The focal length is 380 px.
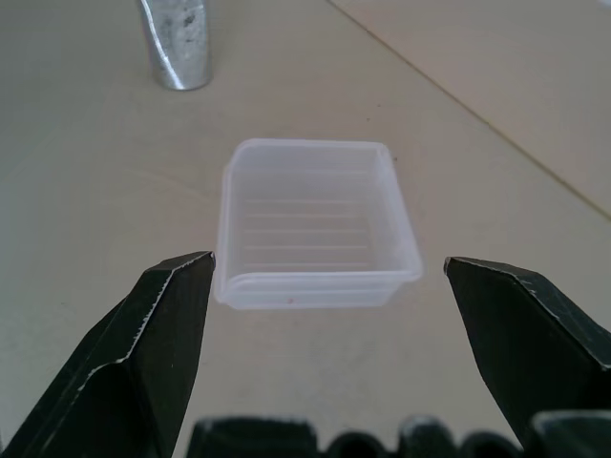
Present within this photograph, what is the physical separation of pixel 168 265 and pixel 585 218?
314 millimetres

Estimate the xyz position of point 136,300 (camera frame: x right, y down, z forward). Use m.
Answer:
(-0.030, 0.013, 0.068)

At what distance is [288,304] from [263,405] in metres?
0.054

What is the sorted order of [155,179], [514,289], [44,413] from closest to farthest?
1. [44,413]
2. [514,289]
3. [155,179]

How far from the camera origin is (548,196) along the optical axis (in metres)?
0.293

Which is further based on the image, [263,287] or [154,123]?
[154,123]

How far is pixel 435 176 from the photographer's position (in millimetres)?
296

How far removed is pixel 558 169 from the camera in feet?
1.027

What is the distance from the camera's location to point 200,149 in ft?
0.959

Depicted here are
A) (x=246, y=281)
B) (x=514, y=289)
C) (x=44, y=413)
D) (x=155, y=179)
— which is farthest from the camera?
(x=155, y=179)

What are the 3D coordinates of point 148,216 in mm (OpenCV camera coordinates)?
(-102, -9, 249)

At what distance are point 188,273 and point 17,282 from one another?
18.9 centimetres

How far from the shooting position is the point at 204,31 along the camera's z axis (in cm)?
31.0

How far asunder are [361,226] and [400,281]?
0.226 ft

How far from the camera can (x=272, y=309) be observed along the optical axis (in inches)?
8.55

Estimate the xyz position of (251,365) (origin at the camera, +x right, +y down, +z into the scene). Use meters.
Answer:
(-0.027, 0.072, 0.198)

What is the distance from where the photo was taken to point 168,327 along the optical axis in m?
0.070

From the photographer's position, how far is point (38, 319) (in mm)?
202

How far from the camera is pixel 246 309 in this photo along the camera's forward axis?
0.215 meters

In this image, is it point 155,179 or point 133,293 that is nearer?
point 133,293

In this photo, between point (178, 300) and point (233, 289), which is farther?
point (233, 289)

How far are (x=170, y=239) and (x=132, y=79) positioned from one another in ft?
0.606

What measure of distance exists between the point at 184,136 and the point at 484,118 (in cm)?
26.8
